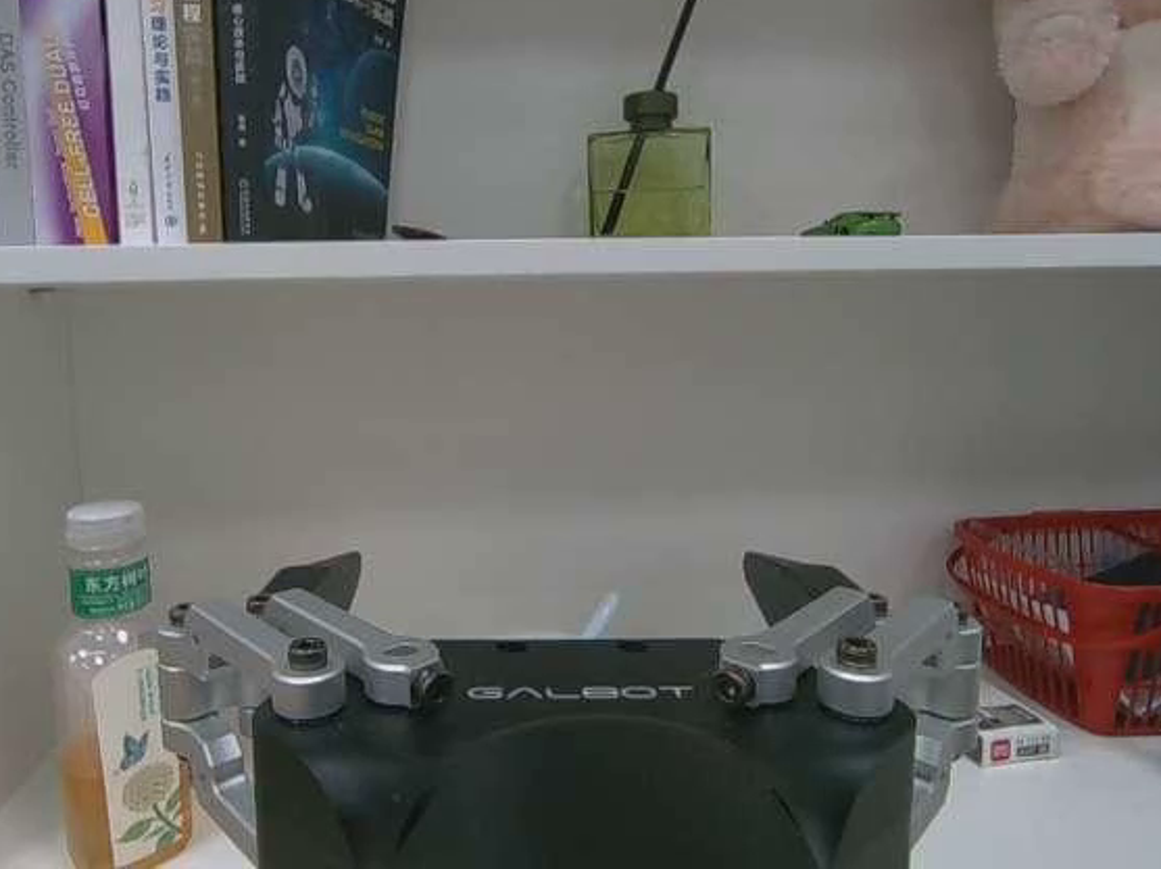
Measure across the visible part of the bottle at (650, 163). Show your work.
Physical span ≈ 8.7 cm
Endpoints: (588, 165), (709, 162)
Span in pixels = √((709 - 588)² + (165 - 162)²) = 121 px
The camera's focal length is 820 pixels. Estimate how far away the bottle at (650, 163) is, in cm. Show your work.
Depth = focal length × physical span / span in pixels = 820 × 8.7 / 121 = 59.0 cm
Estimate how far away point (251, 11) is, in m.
0.44
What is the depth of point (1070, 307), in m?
0.71
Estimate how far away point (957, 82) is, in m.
0.68
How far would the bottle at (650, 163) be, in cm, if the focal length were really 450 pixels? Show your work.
Depth = focal length × physical span / span in pixels = 450 × 8.7 / 121 = 32.4 cm
